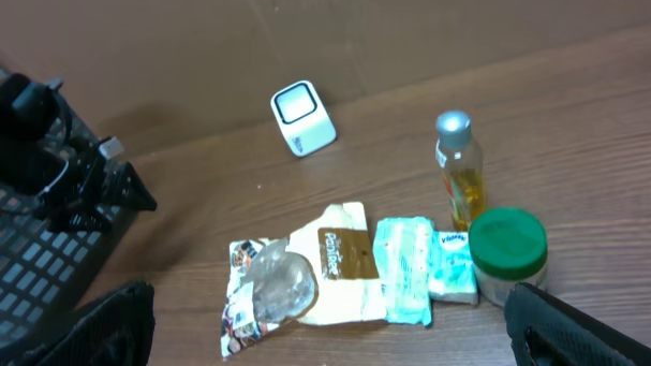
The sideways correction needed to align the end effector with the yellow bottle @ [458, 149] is 4.4 inches right.
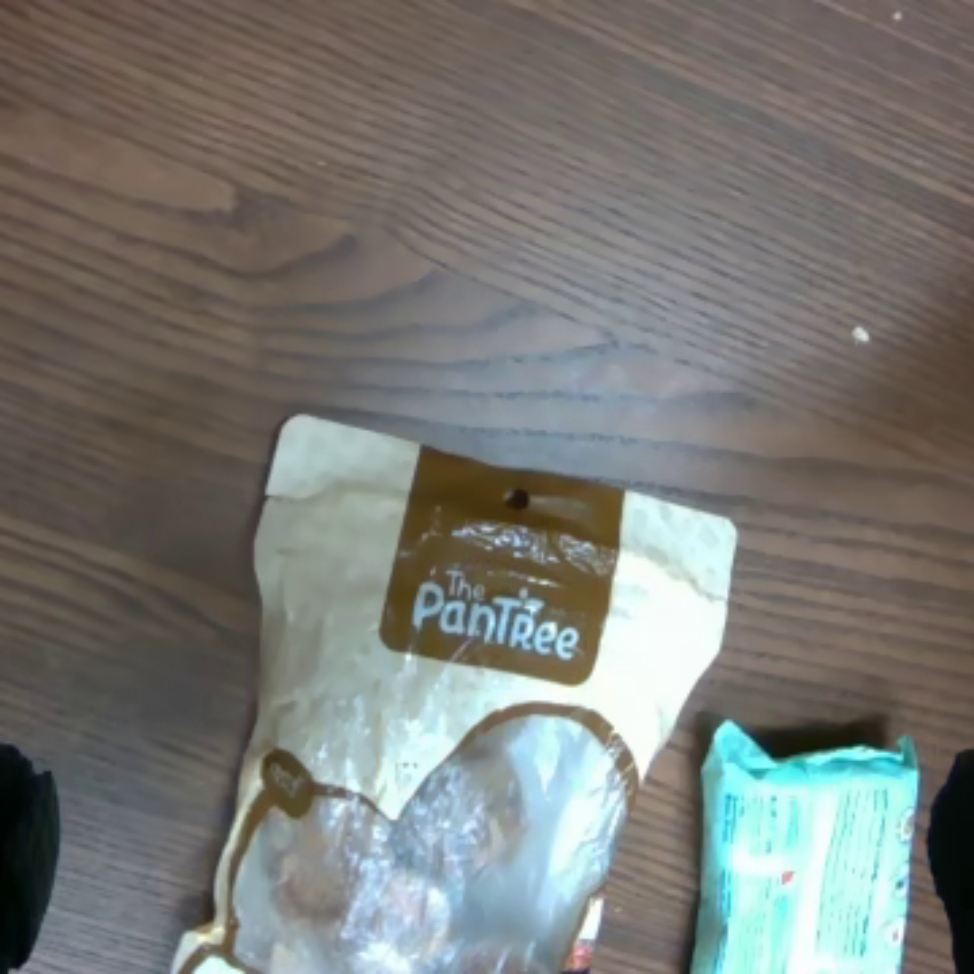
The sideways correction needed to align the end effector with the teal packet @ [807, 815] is 4.4 inches right.
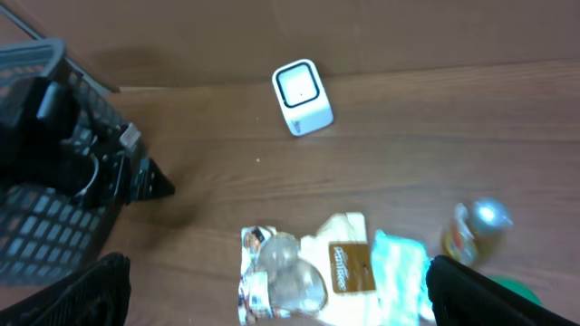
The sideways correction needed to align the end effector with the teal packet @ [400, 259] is 6.2 inches right.
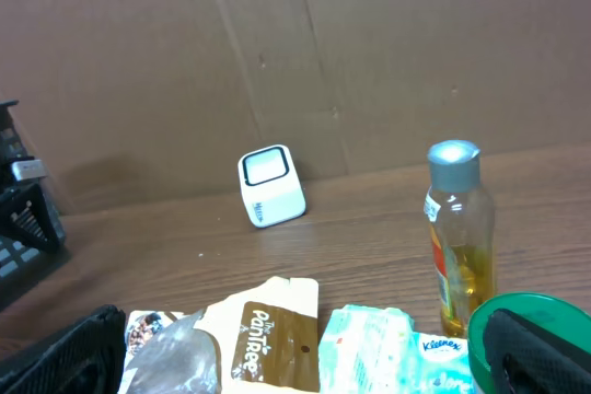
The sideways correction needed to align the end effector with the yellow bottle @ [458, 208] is 3.6 inches right.
